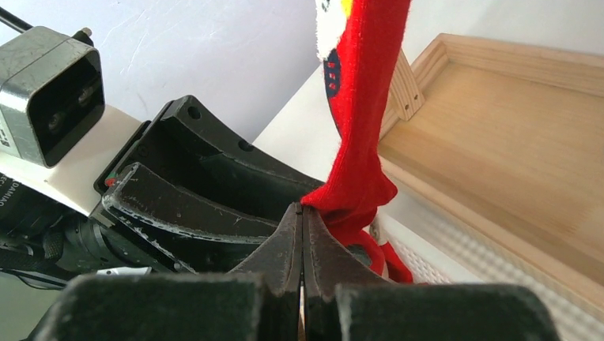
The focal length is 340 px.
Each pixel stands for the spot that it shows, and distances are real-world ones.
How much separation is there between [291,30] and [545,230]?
62.9cm

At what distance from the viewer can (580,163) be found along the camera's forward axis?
36.2 centimetres

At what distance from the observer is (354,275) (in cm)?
7.5

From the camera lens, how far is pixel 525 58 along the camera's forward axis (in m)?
0.422

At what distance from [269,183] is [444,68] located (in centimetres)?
46.3

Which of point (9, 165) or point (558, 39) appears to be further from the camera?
point (558, 39)

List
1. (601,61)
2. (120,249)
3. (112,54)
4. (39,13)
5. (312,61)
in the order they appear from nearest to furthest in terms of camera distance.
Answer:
(120,249) < (601,61) < (39,13) < (112,54) < (312,61)

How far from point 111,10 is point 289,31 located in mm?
352

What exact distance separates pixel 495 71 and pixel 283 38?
1.489ft

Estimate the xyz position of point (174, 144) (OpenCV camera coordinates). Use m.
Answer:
(-0.068, -0.014, 0.181)

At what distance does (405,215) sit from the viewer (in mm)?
456

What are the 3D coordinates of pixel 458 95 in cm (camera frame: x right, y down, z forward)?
(23.3, -11.1, 50.1)

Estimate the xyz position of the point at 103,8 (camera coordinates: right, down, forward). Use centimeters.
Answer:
(-34.0, -27.9, 58.4)

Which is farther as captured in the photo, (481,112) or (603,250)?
(481,112)

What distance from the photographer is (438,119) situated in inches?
19.71

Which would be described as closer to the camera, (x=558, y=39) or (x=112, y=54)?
(x=558, y=39)

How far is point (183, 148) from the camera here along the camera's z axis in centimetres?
18.5

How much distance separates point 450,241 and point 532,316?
1.350 ft

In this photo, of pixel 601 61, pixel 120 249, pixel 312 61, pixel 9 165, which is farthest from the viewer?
pixel 312 61

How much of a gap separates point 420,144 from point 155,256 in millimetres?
418

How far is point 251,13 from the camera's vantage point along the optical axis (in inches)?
27.92

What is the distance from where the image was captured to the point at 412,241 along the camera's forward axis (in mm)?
323

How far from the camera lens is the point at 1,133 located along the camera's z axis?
0.126 meters
